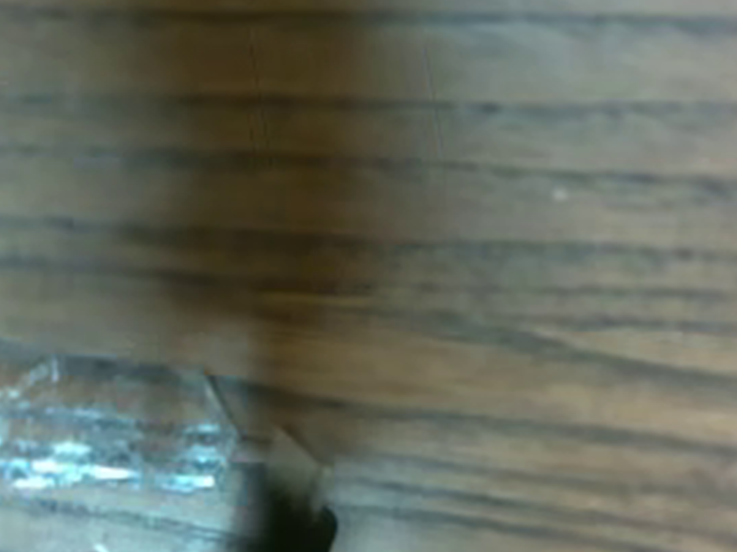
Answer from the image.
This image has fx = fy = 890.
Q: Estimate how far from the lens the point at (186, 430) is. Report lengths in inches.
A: about 4.3 inches
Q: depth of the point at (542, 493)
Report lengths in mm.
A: about 117 millimetres
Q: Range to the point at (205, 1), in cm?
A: about 9.4 centimetres
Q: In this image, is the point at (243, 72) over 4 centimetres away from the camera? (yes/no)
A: yes
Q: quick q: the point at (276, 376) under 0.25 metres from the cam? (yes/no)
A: yes
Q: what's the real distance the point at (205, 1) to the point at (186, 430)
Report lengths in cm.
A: about 5.2 centimetres
